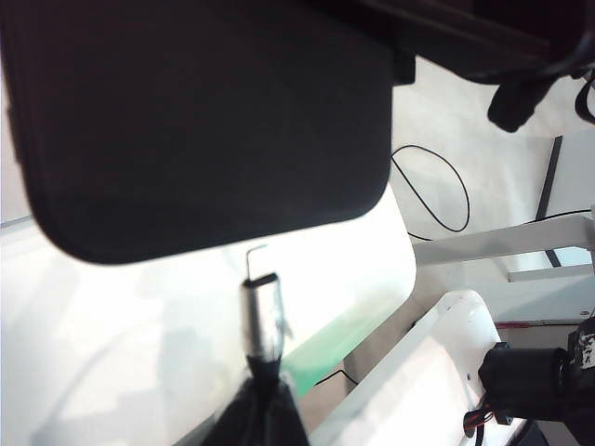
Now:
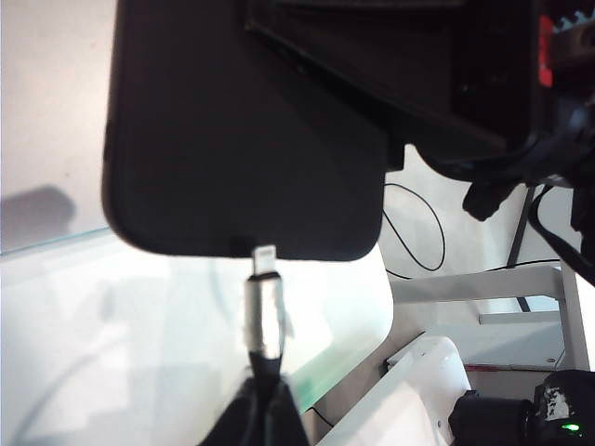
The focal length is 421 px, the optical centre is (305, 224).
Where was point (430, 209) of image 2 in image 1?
[453, 169]
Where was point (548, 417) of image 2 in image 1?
[583, 365]
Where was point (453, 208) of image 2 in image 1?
[476, 167]
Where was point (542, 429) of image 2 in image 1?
[578, 377]
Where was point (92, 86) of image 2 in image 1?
hidden
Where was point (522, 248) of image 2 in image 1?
[551, 202]
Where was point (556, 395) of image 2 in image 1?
[591, 341]
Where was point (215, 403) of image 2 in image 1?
[235, 367]
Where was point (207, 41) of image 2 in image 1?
out of view
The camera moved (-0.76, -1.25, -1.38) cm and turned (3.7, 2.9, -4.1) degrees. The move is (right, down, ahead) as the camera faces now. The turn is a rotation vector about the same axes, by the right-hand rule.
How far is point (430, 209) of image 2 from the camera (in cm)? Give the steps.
Match in image 1: (453, 169)
Lens distortion: small
Without the rotation = (453, 169) rotated by (-3.7, -2.9, 4.1) degrees = (431, 207)
Shift in y = 207 - 209 = -2 px, too small to triangulate
Estimated depth ~ 203.0 cm
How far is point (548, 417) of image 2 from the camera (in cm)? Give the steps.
Match in image 1: (583, 365)
Lens distortion: small
Without the rotation = (583, 365) rotated by (-3.7, -2.9, 4.1) degrees = (548, 410)
Shift in y = 410 - 417 = -7 px, too small to triangulate
Estimated depth ~ 33.2 cm
